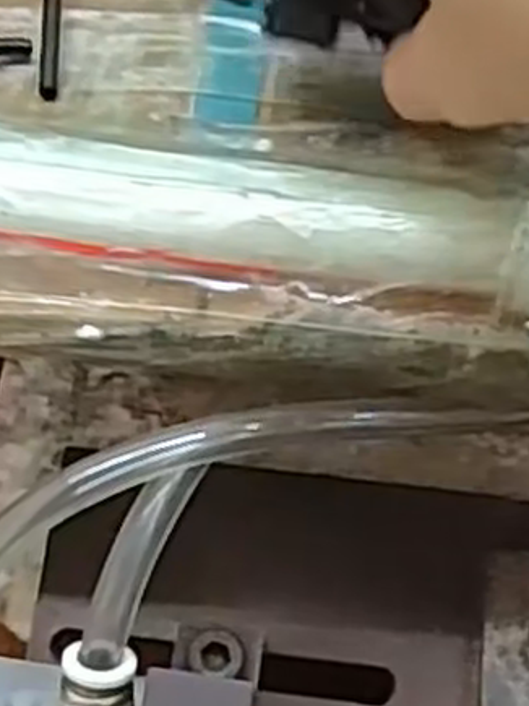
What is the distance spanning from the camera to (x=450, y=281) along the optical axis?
0.221m

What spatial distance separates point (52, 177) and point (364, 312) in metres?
0.064

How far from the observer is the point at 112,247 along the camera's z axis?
22.6cm

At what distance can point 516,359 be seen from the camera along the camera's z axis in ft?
0.740

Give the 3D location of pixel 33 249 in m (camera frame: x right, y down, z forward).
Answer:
(-0.045, -0.020, 0.227)

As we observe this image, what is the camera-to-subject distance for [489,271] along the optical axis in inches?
8.64

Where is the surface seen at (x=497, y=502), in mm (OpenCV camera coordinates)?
(58, 37, 293)

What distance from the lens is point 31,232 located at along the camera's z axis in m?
0.226

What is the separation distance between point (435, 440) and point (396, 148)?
0.090 meters

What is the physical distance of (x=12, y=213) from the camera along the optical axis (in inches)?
8.88

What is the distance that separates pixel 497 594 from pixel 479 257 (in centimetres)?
9.9

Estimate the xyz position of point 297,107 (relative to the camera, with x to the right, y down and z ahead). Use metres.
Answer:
(0.007, -0.054, 0.266)

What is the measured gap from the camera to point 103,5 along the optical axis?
0.937 ft

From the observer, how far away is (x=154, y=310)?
22.7 centimetres

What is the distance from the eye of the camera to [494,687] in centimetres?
27.2
